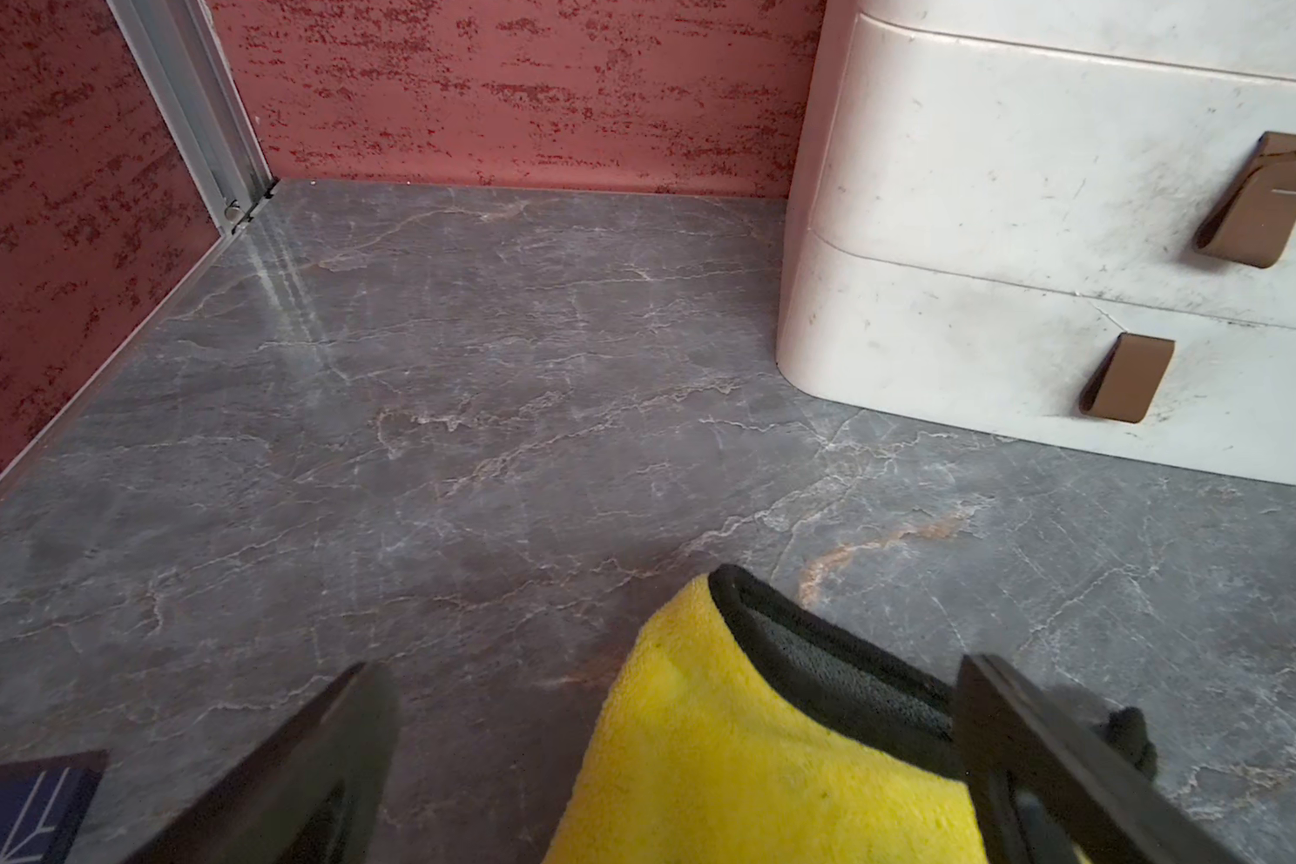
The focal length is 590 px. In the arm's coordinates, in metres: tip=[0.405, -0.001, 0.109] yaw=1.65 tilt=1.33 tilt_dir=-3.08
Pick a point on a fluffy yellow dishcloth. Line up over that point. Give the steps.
Fluffy yellow dishcloth: pixel (751, 767)
Where the gripper would land: (655, 815)
Offset right in the image ≈ 0.025 m
Offset up in the image ≈ 0.010 m
Image right, in the arm's axes = (cos(yaw), sin(yaw)) = (cos(1.65), sin(1.65)) = (-0.079, 0.997)
Image up, in the arm's axes = (-sin(yaw), cos(yaw)) = (-0.997, -0.079)
Move = offset right * image right + offset up * image up = 0.025 * (-0.079, 0.997) + 0.010 * (-0.997, -0.079) = (-0.012, 0.024) m
New position = tip + move = (0.405, -0.001) + (-0.012, 0.024) = (0.393, 0.023) m
Length of the move = sqrt((-0.012)^2 + 0.024^2) = 0.027 m
Already lined up (within 0.02 m)? 0.027 >= 0.02, so no
